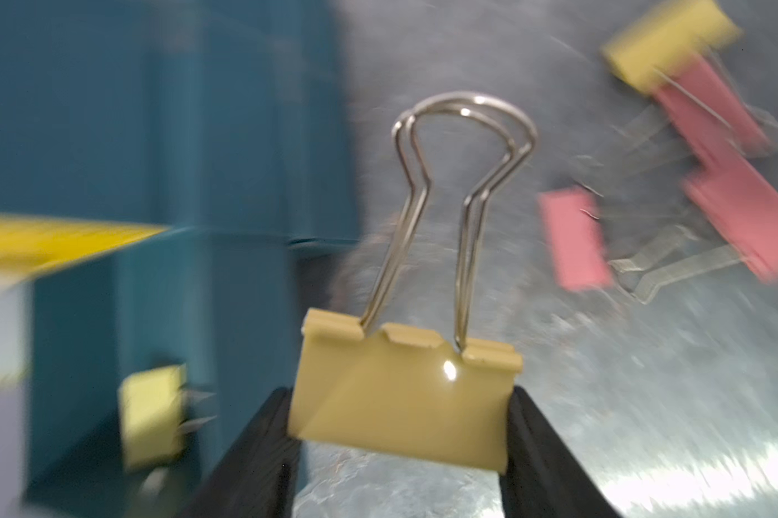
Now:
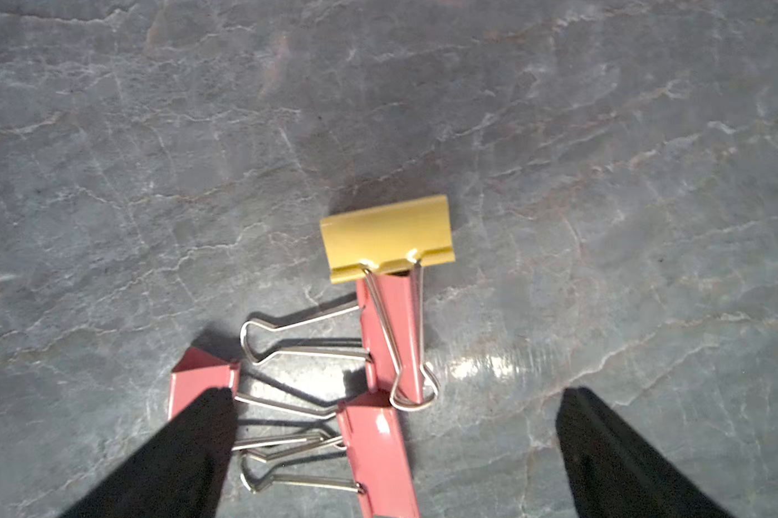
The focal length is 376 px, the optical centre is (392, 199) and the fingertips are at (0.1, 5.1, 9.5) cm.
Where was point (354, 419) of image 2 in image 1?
[712, 191]
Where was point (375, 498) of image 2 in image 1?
[767, 252]
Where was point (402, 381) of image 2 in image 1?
[747, 139]
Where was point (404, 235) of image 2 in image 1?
[680, 30]
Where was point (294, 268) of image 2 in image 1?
[593, 112]
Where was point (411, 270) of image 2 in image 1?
[705, 57]
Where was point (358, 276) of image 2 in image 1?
[656, 86]
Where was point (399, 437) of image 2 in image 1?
[768, 183]
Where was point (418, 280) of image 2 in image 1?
[716, 62]
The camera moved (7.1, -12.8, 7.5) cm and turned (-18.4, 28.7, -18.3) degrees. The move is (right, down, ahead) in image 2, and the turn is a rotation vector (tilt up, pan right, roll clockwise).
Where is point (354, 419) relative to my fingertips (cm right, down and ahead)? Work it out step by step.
Same point in image 1: (712, 191)
Lens distortion: small
Without the rotation = (712, 191) rotated by (18.4, -28.7, 18.3) degrees = (481, 137)
Shift in y = 137 − 419 = -282 px
Pixels from centre = 137 − 199 = -62 px
Depth = (focal length × move down − pixels from centre × move ahead) / shift = (376 × (-12.8) − (-62) × 7.5) / (-282) = (-4812.8 − (-465)) / (-282) = -4347.8 / (-282) = 15.4 cm
Right of the camera ≈ -1.6 cm
Down from the camera ≈ 8.4 cm
Offset = (right, down, depth) − fingertips = (-1.6, 8.4, 15.4) − (0.1, 5.1, 9.5) = (-1.7, 3.3, 5.9) cm
Would closing now pinch that exact spot? no
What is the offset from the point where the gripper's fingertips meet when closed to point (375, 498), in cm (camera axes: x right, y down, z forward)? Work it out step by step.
Same point in image 1: (767, 252)
Lens distortion: small
Without the rotation = (767, 252) rotated by (18.4, -28.7, 18.3) degrees = (491, 191)
Shift in y = 191 − 498 = -307 px
Pixels from centre = 191 − 199 = -8 px
Depth = (focal length × move down − pixels from centre × move ahead) / shift = (376 × (-12.8) − (-8) × 7.5) / (-307) = (-4812.8 − (-60)) / (-307) = -4752.8 / (-307) = 15.5 cm
Right of the camera ≈ -0.7 cm
Down from the camera ≈ 11.5 cm
Offset = (right, down, depth) − fingertips = (-0.7, 11.5, 15.5) − (0.1, 5.1, 9.5) = (-0.8, 6.4, 6.0) cm
Would closing now pinch that exact spot? no
